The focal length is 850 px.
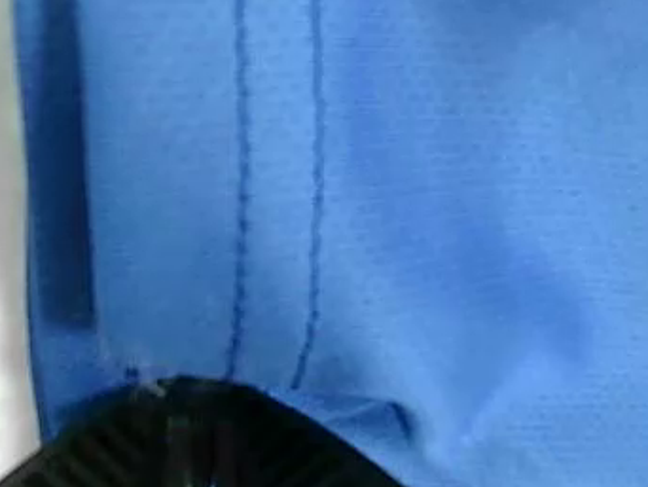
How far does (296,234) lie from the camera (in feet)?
0.343

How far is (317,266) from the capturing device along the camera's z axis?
107 millimetres

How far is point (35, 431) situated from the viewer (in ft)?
0.440

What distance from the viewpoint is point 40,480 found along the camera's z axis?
0.320 feet

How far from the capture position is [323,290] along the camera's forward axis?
109 millimetres

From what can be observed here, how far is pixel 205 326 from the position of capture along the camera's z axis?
0.362ft

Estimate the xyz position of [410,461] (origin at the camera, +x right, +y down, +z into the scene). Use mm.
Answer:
(14, 35, 138)

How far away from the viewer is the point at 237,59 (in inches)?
3.85

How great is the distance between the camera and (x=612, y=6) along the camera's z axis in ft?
0.385

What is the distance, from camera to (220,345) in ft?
0.367
